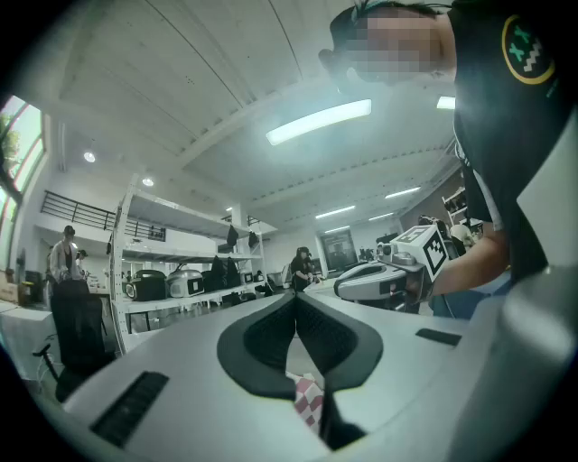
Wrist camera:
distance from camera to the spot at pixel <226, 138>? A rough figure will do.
1.56 meters

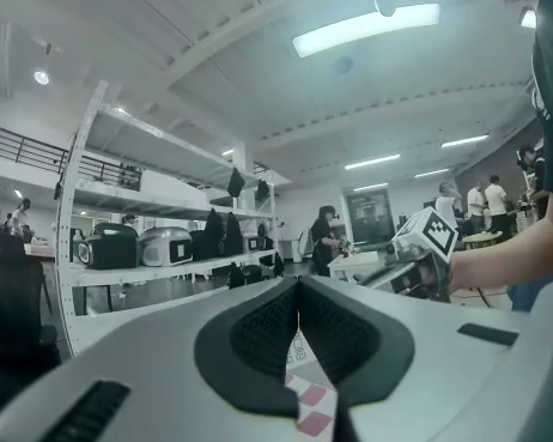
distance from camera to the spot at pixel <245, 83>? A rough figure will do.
1.73 meters

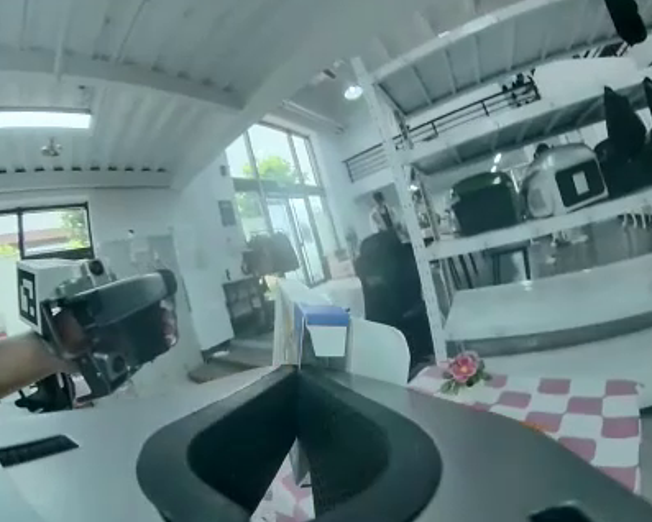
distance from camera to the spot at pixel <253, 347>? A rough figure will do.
2.80 meters

